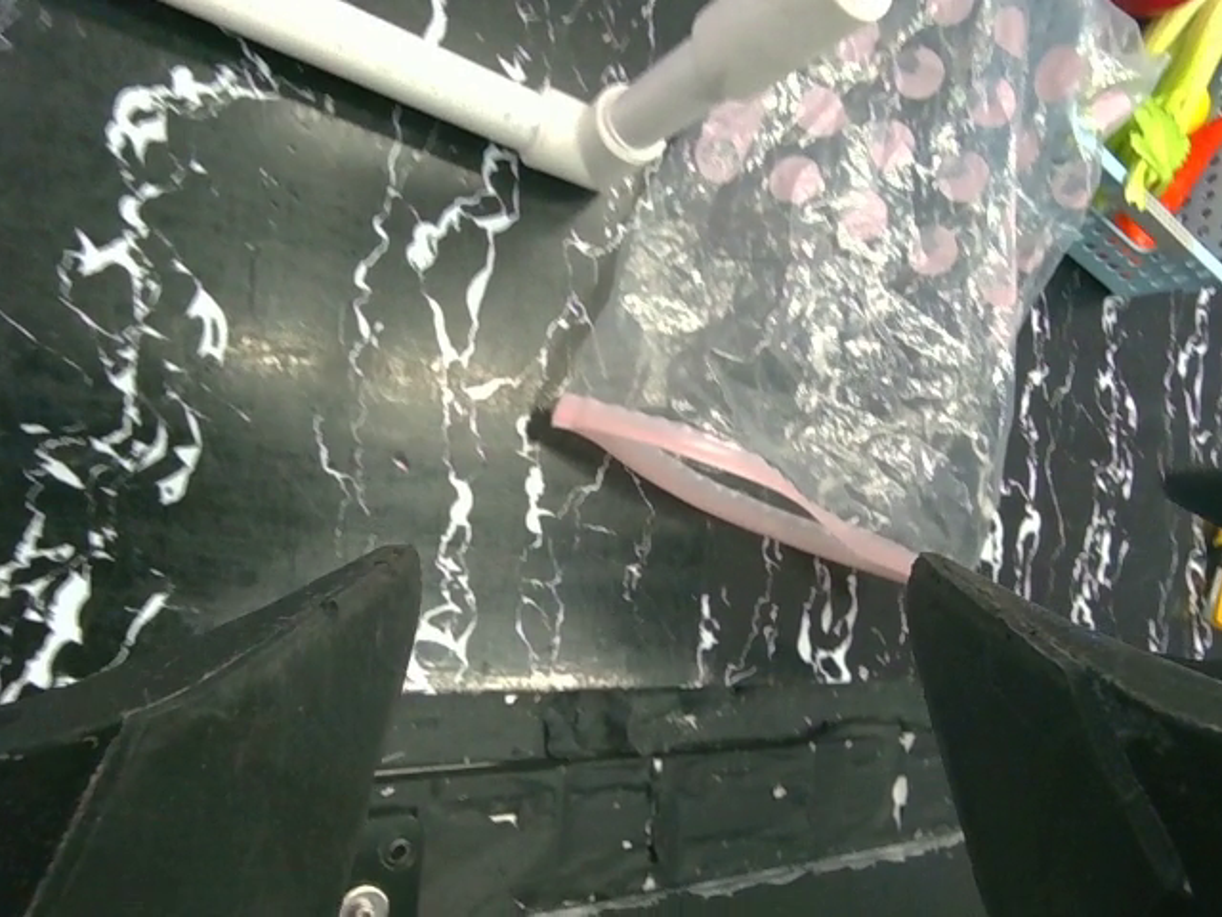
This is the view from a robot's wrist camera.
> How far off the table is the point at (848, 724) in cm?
0.0
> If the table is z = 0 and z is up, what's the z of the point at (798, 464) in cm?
3.9
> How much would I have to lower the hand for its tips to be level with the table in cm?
21.6
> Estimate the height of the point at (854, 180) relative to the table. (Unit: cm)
4.9
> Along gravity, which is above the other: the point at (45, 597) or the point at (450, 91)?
point at (450, 91)
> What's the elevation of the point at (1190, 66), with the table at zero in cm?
8.1
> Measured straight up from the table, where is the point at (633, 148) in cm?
4.9
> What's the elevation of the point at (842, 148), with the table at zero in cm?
4.7
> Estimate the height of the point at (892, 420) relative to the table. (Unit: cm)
4.6
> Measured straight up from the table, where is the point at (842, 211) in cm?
4.6
